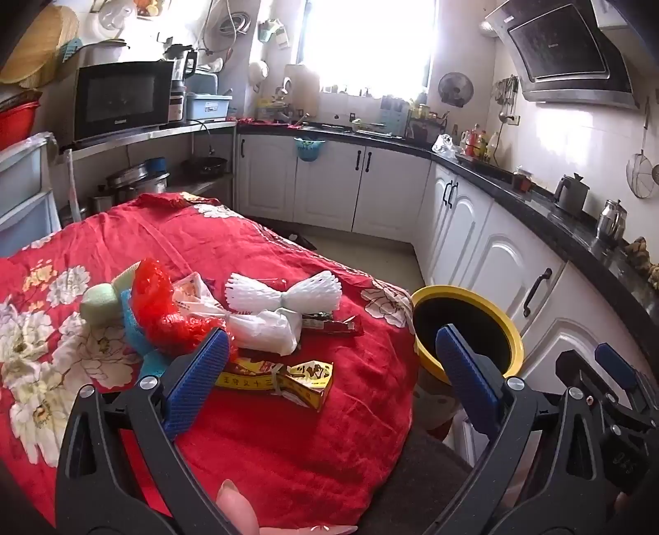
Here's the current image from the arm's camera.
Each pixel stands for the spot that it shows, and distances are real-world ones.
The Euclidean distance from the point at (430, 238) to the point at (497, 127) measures 1169 mm.
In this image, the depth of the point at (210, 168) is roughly 1313 mm.
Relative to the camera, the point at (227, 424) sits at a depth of 186 mm.
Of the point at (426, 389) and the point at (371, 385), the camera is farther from the point at (426, 389).
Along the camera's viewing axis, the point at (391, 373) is 284 mm out.
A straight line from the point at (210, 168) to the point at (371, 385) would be 1469 mm long.
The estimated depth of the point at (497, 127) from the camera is 1419 mm.
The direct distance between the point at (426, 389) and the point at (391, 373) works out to 173 mm.
